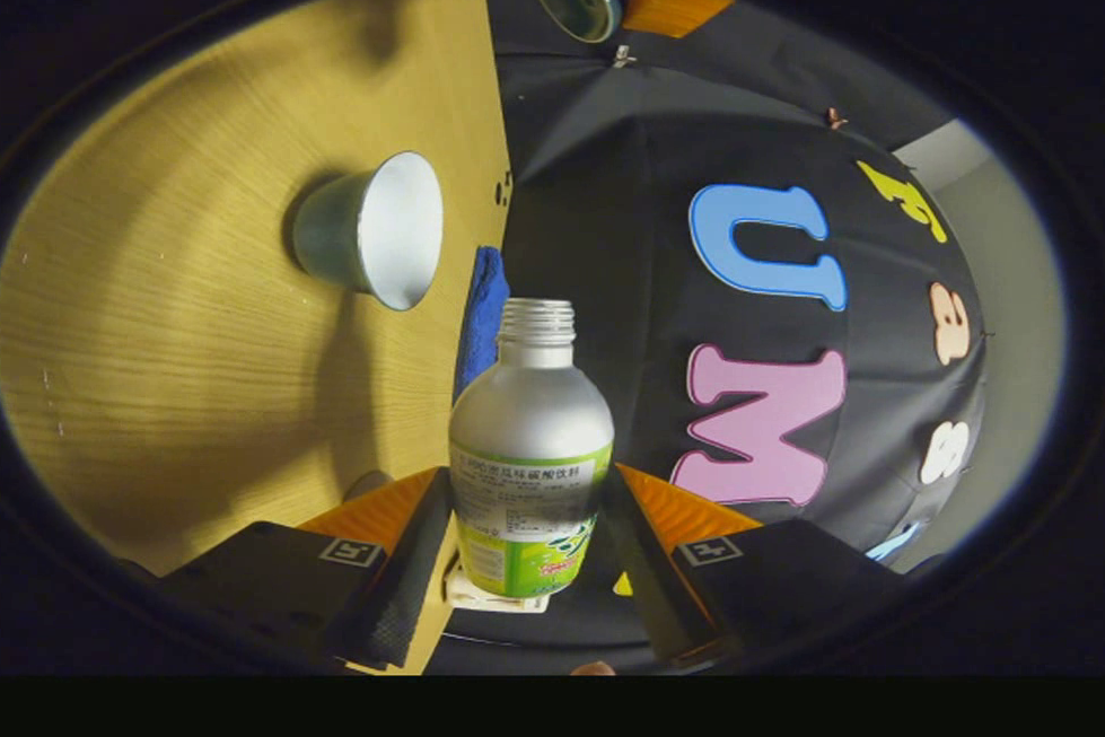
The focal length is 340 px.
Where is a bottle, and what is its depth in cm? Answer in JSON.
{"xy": [532, 428], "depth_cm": 10.9}
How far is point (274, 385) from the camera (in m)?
0.12
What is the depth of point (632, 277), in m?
0.56
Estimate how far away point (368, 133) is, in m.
0.14
